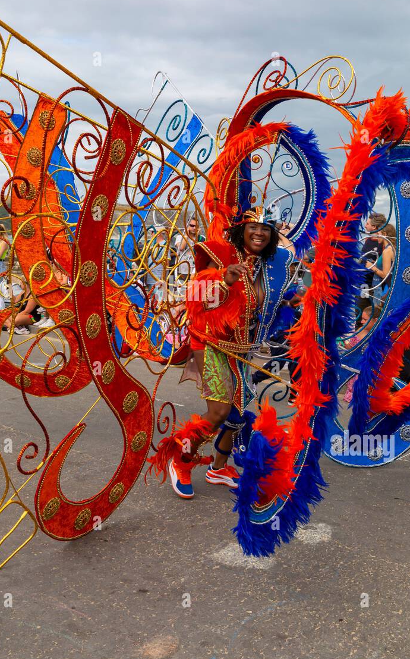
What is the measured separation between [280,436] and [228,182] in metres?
1.59

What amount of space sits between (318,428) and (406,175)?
5.38 feet

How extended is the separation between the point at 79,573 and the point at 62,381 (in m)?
1.40

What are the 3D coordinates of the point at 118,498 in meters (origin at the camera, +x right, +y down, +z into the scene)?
(-0.45, 0.89, 3.20)

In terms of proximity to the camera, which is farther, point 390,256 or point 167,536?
point 390,256

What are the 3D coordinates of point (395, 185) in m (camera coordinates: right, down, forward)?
(1.20, -0.91, 3.87)

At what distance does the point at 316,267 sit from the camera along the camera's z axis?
257 centimetres

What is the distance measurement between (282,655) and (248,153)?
7.98ft

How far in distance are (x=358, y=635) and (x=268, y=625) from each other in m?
0.35

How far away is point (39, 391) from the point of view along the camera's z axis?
148 inches

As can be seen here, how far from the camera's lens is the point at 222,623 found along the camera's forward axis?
2466 mm

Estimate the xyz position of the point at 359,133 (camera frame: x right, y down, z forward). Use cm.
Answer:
(66, -84, 263)

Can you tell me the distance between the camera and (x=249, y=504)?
249 centimetres

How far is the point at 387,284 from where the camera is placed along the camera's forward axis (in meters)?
4.05

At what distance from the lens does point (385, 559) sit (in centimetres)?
308

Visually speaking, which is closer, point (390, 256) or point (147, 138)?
point (147, 138)

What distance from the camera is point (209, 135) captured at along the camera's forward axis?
550cm

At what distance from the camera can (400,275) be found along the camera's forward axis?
401 centimetres

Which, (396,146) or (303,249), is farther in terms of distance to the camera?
(303,249)

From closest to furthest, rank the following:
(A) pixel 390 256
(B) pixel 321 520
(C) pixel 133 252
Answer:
(B) pixel 321 520
(A) pixel 390 256
(C) pixel 133 252

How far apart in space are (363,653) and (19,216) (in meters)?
2.13

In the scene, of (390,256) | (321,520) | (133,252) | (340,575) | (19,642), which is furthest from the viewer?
(133,252)

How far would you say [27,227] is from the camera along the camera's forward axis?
383 cm
